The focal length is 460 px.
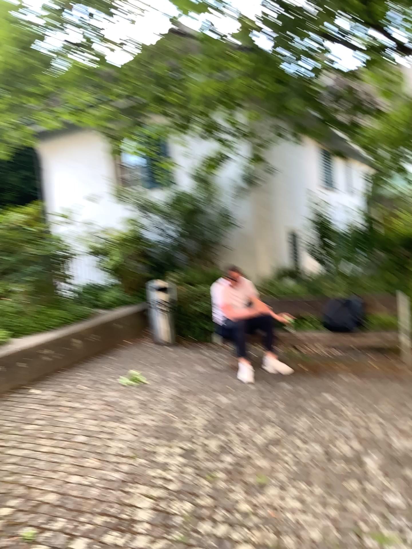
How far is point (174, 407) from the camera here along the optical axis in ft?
11.9

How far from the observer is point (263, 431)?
121 inches

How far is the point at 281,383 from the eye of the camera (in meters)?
3.95

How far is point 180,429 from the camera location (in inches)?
126

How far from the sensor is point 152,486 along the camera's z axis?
249 centimetres

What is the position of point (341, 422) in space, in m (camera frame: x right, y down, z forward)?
(0.92, 1.05, 3.10)

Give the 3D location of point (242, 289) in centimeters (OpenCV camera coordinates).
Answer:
(40, 22, 484)

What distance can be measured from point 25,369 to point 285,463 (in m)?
3.16

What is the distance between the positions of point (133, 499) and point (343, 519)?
105 centimetres

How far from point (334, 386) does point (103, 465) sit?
1989 millimetres

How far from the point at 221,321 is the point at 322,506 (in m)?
2.64

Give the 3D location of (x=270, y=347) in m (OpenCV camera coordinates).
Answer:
(0.69, 0.84, 4.84)

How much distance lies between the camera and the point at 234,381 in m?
4.13

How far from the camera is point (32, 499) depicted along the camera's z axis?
8.07 ft

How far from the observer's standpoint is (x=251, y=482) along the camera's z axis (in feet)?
8.02

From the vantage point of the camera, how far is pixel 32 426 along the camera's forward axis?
136 inches
